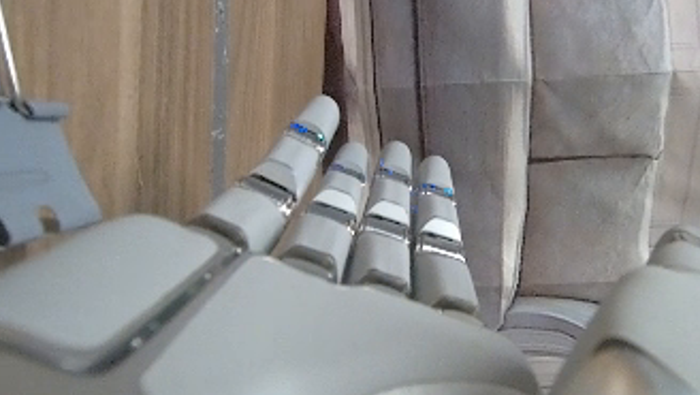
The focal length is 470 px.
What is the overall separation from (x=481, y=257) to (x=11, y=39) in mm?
457

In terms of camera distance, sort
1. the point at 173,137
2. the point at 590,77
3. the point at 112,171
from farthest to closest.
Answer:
the point at 590,77
the point at 173,137
the point at 112,171

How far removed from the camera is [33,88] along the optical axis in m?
0.164

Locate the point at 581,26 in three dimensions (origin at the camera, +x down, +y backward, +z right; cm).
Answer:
(-16.7, -45.2, 24.3)

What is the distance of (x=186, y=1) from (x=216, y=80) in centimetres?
4.6

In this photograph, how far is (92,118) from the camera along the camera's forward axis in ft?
0.618

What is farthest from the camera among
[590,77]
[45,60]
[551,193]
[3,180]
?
[551,193]

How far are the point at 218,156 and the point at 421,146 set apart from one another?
0.274 meters

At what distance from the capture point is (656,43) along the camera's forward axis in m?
0.433

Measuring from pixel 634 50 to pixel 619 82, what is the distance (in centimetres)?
3.4

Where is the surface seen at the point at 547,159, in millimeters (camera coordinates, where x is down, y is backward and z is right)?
(-40, -503, 225)

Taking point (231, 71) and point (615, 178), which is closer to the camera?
point (231, 71)

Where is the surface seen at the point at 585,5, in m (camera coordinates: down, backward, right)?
(-0.188, -0.451, 0.248)

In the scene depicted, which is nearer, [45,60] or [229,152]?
[45,60]

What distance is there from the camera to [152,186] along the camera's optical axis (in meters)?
0.229

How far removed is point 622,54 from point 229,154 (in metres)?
0.394

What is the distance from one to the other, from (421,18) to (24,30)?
0.399 m

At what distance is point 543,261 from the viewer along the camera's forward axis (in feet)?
1.723

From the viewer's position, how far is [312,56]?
47.2cm

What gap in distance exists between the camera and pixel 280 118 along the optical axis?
39.2 cm

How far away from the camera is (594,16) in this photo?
17.68 inches

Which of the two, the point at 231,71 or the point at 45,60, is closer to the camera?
the point at 45,60

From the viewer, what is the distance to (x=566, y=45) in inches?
17.98
